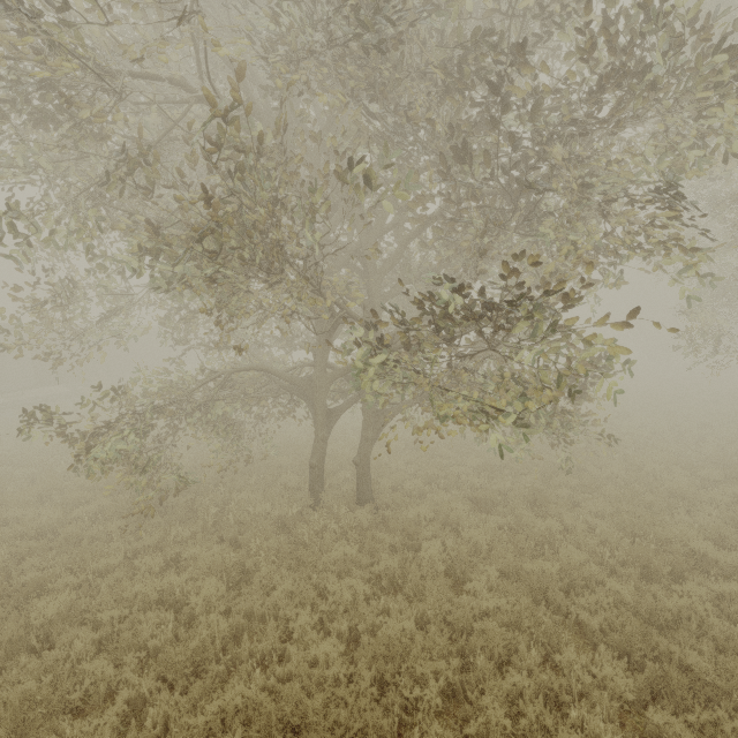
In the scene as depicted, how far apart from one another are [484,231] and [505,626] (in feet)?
20.4

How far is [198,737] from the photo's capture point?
4293mm

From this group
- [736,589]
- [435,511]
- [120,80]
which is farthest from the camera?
[435,511]

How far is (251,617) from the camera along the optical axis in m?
6.50

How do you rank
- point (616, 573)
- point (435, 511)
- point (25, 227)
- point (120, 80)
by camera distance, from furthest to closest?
point (435, 511) → point (616, 573) → point (25, 227) → point (120, 80)

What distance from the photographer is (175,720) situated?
4668 mm

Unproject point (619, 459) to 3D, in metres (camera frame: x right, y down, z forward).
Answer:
(8.86, 3.20, 13.04)

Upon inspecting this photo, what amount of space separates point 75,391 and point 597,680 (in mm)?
33589

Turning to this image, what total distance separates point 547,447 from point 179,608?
13012 mm

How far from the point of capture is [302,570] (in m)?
7.21

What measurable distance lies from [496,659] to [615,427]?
15.2 metres

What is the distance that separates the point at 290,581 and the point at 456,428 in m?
11.2

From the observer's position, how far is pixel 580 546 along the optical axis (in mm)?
7957

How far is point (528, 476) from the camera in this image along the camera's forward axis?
37.2ft

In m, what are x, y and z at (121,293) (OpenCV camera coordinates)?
(-6.04, -1.85, 9.02)

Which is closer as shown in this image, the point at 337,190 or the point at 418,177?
the point at 418,177

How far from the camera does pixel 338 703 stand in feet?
15.9

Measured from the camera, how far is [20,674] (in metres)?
4.92

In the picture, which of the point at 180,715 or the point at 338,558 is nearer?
the point at 180,715

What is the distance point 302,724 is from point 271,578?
2.85 metres

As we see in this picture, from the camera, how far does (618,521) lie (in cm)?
872

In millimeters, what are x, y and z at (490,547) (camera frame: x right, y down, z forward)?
(2525, 3698, 7660)
